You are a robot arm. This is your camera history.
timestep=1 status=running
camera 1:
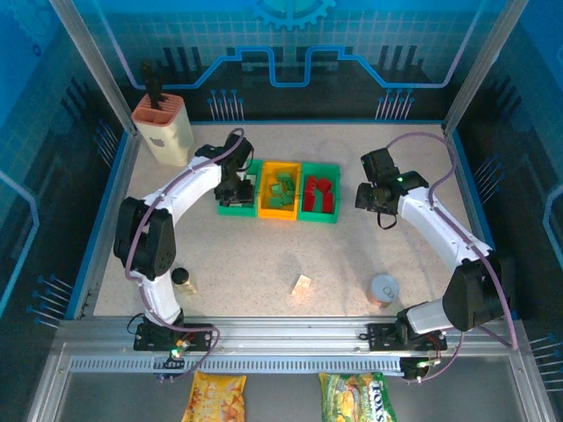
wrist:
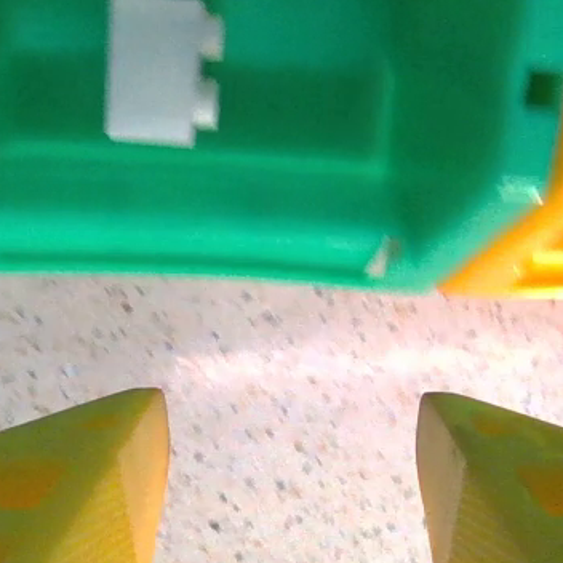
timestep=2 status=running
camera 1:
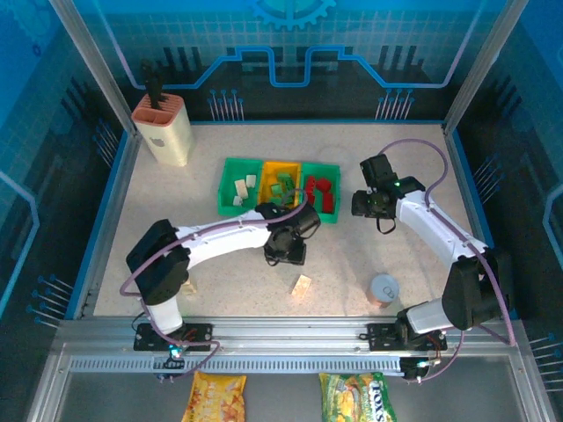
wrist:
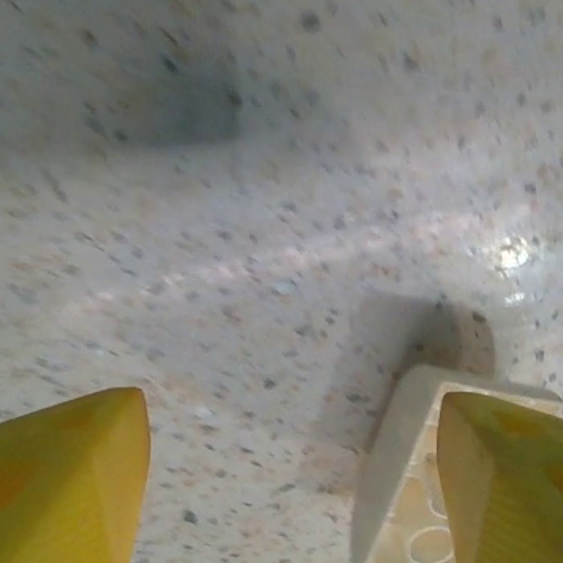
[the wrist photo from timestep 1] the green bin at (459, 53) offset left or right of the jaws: right: 32 mm
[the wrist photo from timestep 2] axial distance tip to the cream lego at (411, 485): 38 mm
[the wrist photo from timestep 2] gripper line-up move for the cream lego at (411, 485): right: 30 mm, then down: 62 mm
